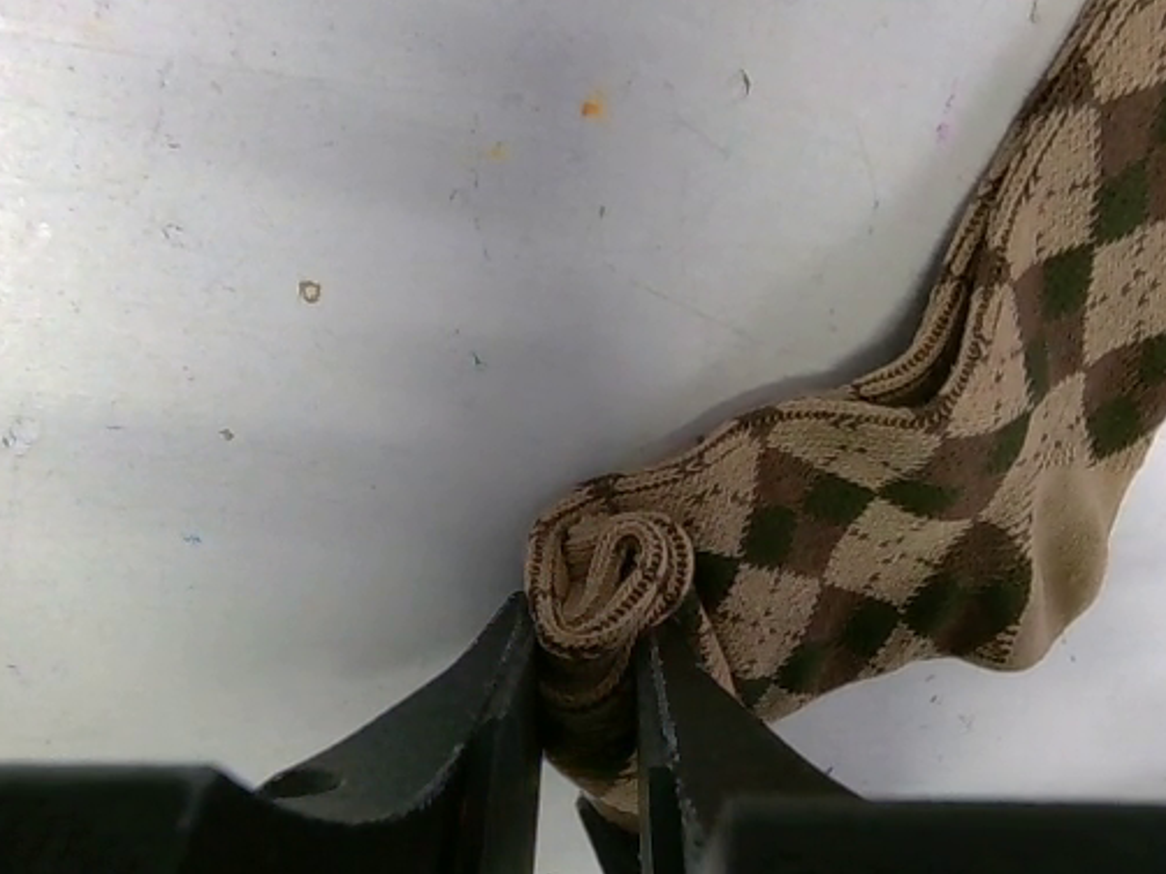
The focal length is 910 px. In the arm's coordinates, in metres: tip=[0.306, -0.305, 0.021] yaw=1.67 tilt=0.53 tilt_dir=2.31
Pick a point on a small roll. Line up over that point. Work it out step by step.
Small roll: pixel (615, 576)
Going straight down, the gripper lands at: (595, 616)
Error right in the image ≈ 0.001 m
Error up in the image ≈ 0.012 m
Image right, in the arm's axes = (cos(yaw), sin(yaw)) = (cos(1.67), sin(1.67)) = (-0.099, 0.995)
Image up, in the arm's axes = (-sin(yaw), cos(yaw)) = (-0.995, -0.099)
Move = error right × image right + error up × image up = 0.001 × (-0.099, 0.995) + 0.012 × (-0.995, -0.099) = (-0.012, 0.000) m
Target = tip + move = (0.306, -0.305) + (-0.012, 0.000) = (0.294, -0.305) m
Length of the move = √((-0.012)² + 0.000²) = 0.012 m
Lined up already (within 0.02 m)? 0.012 < 0.02, so yes
